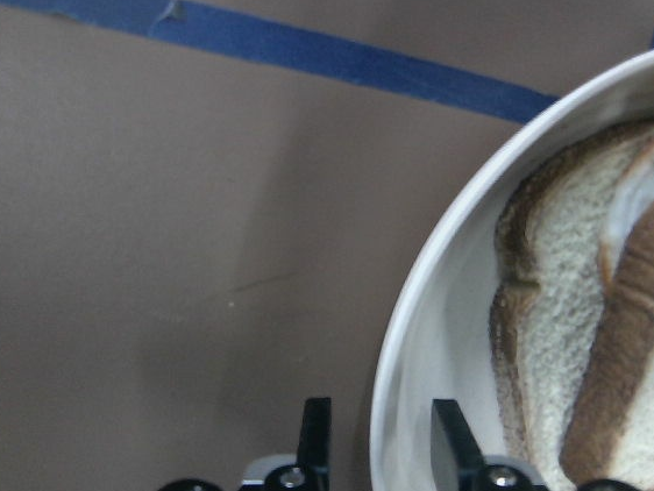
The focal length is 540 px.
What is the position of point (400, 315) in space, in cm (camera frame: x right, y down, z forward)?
(2.0, 1.9, 14.4)

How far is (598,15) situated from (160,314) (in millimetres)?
154

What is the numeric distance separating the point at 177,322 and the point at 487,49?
0.378 feet

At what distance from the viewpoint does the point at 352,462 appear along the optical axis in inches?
7.13

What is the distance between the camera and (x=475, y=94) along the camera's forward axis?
0.15m

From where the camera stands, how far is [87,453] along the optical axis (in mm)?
152

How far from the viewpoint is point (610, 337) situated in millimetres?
151

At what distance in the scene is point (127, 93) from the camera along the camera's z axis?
128 millimetres

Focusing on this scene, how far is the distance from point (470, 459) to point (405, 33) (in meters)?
0.11

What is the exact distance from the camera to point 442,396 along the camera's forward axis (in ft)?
0.52

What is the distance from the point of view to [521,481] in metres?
0.11

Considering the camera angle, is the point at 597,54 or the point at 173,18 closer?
the point at 173,18

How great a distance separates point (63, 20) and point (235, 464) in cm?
13.1

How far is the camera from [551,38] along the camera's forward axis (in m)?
0.15

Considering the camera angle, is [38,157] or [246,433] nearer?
[38,157]

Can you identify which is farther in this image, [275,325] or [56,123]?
[275,325]

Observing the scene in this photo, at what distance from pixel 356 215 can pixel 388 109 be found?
0.03m

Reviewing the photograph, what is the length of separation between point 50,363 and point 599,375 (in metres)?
0.15

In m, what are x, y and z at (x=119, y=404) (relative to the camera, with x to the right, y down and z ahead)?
(-0.057, 0.044, 0.151)

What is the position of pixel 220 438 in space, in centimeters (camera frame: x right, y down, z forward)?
(-3.2, 5.8, 16.3)

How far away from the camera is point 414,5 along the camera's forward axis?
14.1cm
